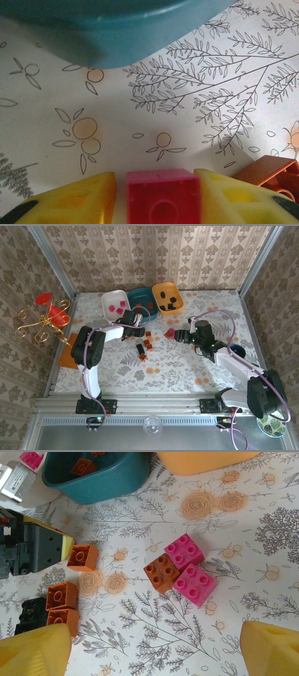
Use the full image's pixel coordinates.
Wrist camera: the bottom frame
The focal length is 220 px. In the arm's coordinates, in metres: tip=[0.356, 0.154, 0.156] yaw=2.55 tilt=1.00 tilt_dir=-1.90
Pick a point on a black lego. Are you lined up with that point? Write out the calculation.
Black lego: pixel (32, 612)
Where the gripper would land, going straight down: (210, 654)
Error right in the picture ≈ -0.215 m
Error up in the picture ≈ 0.057 m
Picture right, in the arm's axes = (cos(yaw), sin(yaw)) = (cos(2.55), sin(2.55)) = (-0.830, 0.558)
Picture up, in the arm's axes = (-sin(yaw), cos(yaw)) = (-0.558, -0.830)
Move = error right · picture right + error up · picture up = -0.215 · (-0.830, 0.558) + 0.057 · (-0.558, -0.830) = (0.147, -0.167) m
New position = tip + move = (0.356, 0.154) + (0.147, -0.167) = (0.503, -0.013) m
Distance to move = √(0.147² + (-0.167)²) = 0.222 m
Lined up (within 0.02 m)? 0.222 ≥ 0.02, so no
